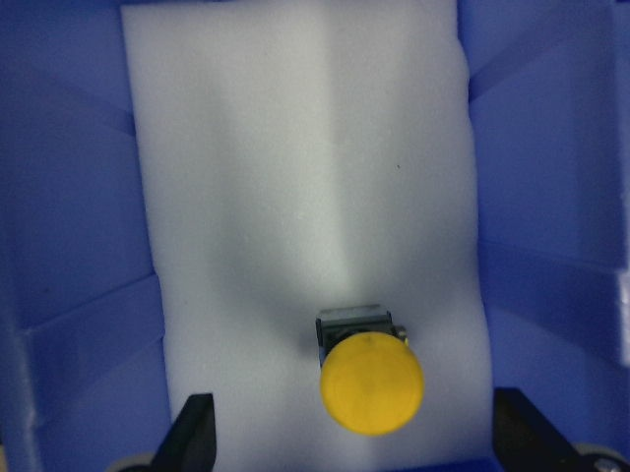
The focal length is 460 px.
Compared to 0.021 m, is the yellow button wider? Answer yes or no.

yes

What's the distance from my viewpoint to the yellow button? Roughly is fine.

0.16 m

